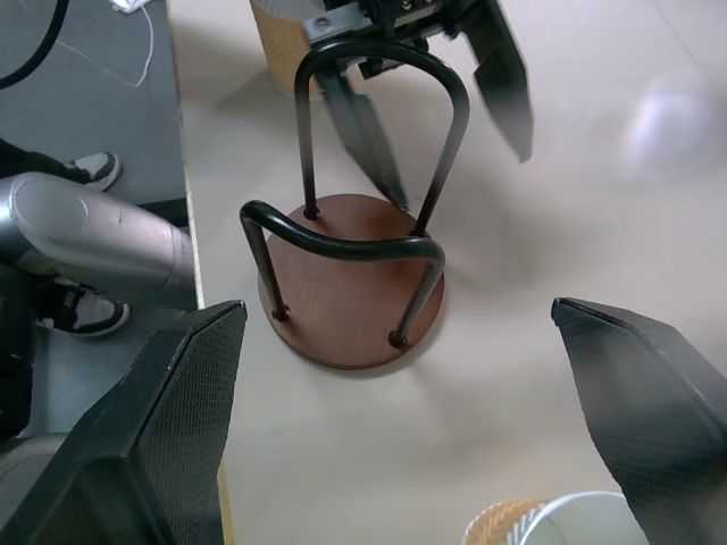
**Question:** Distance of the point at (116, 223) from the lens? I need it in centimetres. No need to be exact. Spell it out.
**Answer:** Thirty-nine centimetres.

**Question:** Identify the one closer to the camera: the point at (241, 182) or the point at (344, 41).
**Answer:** The point at (344, 41).

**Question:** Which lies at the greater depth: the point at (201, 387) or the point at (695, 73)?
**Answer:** The point at (695, 73).

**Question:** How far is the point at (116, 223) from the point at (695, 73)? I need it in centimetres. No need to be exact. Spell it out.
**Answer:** Forty-nine centimetres.

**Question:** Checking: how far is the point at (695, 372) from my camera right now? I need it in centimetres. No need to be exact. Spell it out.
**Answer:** Seven centimetres.

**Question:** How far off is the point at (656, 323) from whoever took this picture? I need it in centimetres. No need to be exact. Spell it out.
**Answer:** Eight centimetres.

